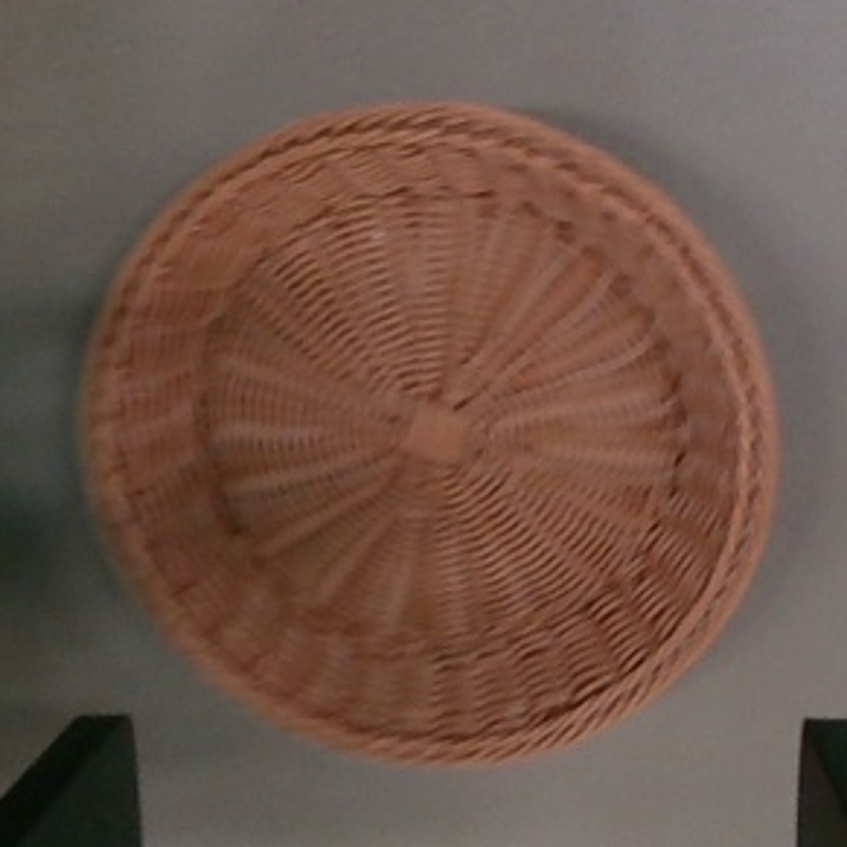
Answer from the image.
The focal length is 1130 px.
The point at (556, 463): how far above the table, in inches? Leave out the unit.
0.6

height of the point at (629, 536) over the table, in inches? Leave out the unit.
0.6

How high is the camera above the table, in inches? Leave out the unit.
19.7

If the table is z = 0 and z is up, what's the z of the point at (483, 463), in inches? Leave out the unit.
0.6

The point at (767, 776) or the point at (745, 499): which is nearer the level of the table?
point at (767, 776)

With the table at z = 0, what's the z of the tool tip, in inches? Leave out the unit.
14.0

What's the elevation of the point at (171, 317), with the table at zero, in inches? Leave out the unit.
1.3

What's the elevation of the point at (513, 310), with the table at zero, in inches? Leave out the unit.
0.6

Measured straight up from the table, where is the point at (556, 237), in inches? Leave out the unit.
0.6

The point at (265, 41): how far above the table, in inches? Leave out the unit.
0.0

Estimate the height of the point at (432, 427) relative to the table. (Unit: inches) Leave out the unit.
0.6

